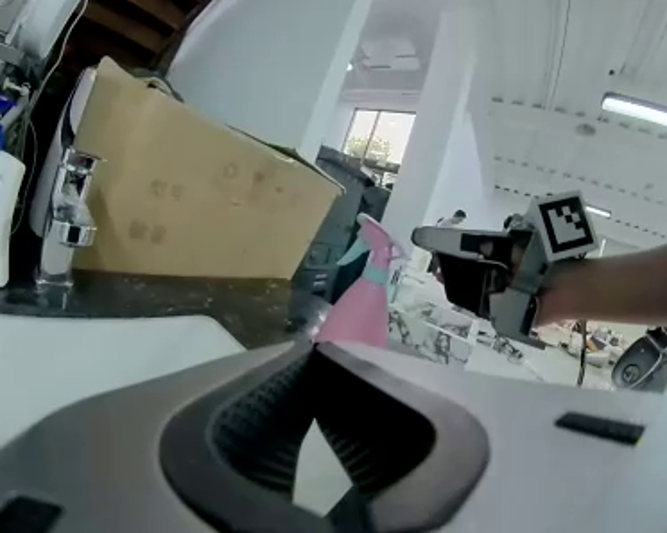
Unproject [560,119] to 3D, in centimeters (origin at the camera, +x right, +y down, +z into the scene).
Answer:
(257.9, -150.1, 225.2)

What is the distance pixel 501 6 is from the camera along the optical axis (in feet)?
4.168

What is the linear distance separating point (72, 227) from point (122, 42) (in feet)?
7.218

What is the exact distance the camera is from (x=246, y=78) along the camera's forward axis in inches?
39.75

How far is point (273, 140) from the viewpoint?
890 millimetres

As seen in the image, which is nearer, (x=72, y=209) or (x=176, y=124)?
(x=72, y=209)

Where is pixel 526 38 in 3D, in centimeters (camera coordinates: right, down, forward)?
(165.0, -176.9, 148.1)

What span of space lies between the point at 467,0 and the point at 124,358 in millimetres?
2426

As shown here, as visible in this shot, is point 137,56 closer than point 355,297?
No

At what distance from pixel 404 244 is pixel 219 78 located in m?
1.392

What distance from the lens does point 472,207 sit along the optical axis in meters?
4.766

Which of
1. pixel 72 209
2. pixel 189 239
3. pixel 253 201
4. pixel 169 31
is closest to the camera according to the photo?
pixel 72 209

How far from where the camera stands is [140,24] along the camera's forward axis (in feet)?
3.636

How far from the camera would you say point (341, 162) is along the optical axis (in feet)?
3.856

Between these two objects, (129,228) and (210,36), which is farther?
(210,36)

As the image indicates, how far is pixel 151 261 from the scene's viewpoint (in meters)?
0.400

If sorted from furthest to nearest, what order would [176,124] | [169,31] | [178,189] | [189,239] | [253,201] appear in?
[169,31]
[253,201]
[189,239]
[178,189]
[176,124]

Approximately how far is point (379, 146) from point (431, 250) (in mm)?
4010

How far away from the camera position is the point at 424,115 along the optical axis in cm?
145.1

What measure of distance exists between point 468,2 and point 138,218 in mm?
2293

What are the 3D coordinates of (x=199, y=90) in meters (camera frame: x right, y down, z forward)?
(-0.779, -1.002, 1.247)

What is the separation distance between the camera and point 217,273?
0.523 meters

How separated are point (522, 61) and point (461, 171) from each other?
274.6 centimetres
